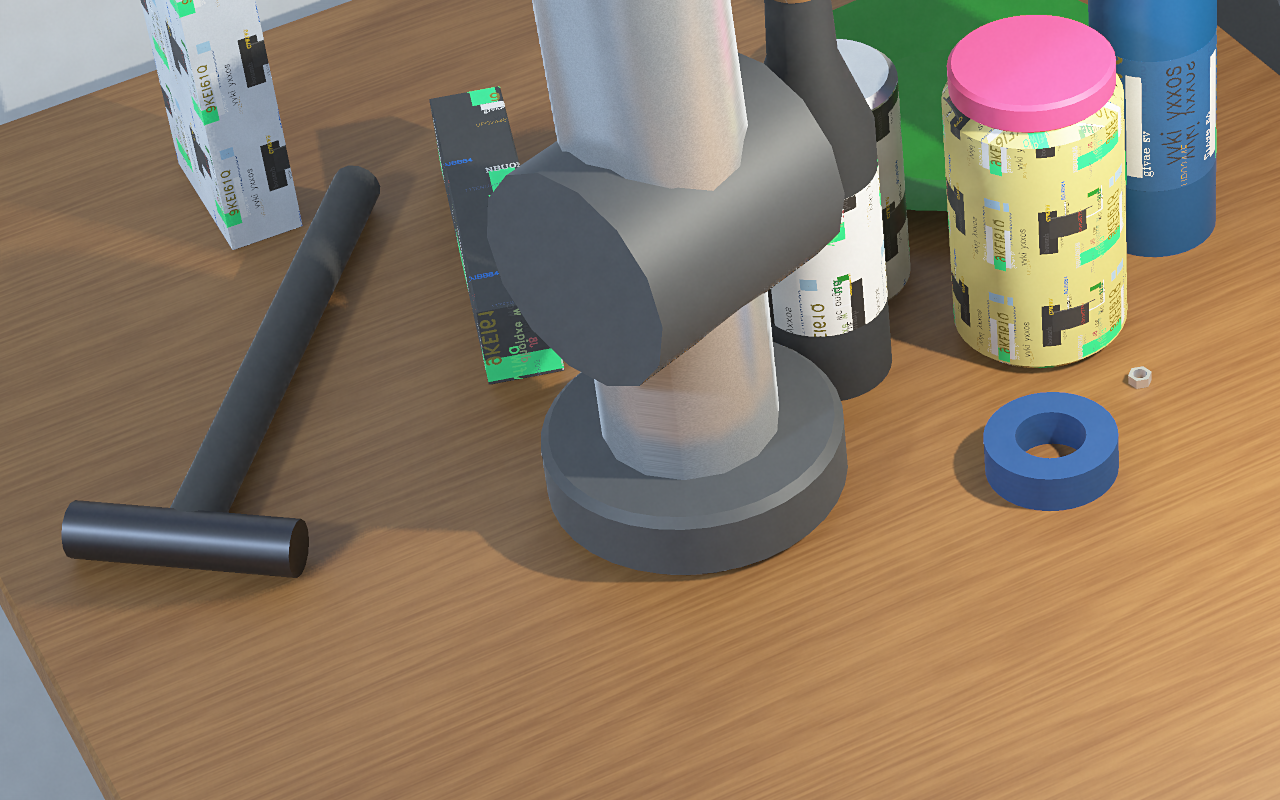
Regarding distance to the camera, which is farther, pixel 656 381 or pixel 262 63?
pixel 262 63

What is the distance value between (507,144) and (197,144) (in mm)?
160

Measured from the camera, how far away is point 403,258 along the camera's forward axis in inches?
68.18

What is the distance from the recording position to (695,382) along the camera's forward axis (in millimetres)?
1491

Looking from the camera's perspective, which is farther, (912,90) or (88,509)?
(912,90)

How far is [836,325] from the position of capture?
1.581m

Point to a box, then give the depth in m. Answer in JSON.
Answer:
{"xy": [468, 186], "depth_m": 1.695}

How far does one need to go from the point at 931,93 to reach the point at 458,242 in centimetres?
26.7

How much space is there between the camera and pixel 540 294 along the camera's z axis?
1.478m

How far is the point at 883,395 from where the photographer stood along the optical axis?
1610 mm

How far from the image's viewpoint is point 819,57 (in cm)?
150.5

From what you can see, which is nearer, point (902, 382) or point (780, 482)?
point (780, 482)

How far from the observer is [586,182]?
1418 millimetres

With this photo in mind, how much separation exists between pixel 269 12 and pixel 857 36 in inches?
14.30

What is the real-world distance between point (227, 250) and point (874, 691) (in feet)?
1.547

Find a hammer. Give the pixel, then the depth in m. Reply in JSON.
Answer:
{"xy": [239, 427], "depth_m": 1.604}

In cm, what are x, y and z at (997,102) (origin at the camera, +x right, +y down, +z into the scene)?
(15.9, -13.2, 152.1)

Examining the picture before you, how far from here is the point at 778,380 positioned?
5.157 feet

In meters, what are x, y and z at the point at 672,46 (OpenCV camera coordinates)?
(0.013, -0.143, 1.387)
